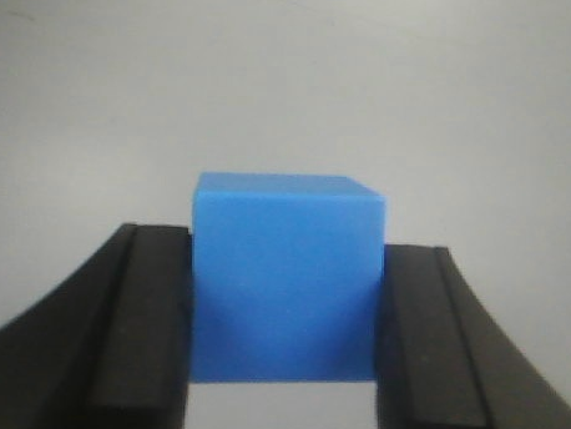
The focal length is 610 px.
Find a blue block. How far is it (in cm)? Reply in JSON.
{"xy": [288, 247], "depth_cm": 10.5}
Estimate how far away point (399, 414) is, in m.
0.082
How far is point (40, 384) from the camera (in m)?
0.067
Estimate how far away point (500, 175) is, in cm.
132.3
